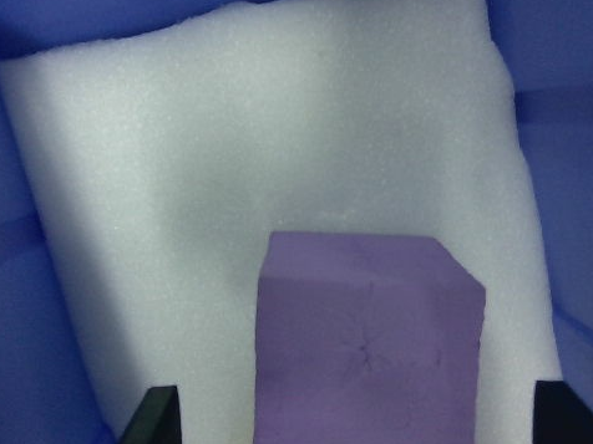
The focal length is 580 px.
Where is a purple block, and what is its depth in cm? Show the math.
Position in the image: (369, 320)
Edge pixels: (257, 359), (478, 366)
Size in the image = sqrt((478 - 257)^2 + (366 - 359)^2) = 221 px
Real size ≈ 5.8 cm
Depth = focal length * real size / size in the image = 580 * 5.8 / 221 = 15.2 cm
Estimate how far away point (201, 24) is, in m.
0.196
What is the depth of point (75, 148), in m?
0.197
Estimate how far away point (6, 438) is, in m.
0.163
